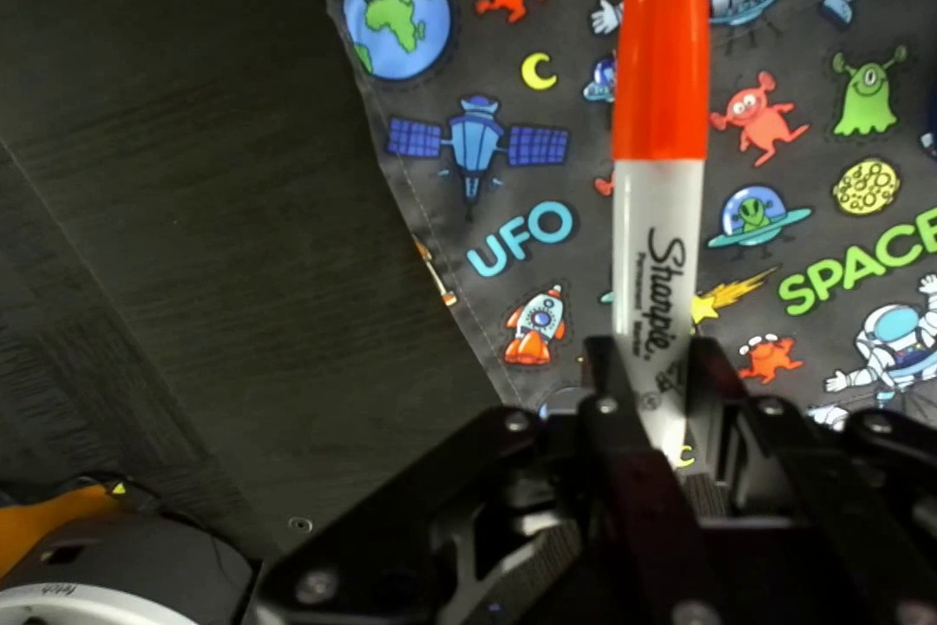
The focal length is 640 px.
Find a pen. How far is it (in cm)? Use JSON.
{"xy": [658, 217], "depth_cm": 15.3}
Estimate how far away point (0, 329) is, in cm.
121.2
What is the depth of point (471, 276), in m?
0.270
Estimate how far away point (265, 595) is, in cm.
7.8
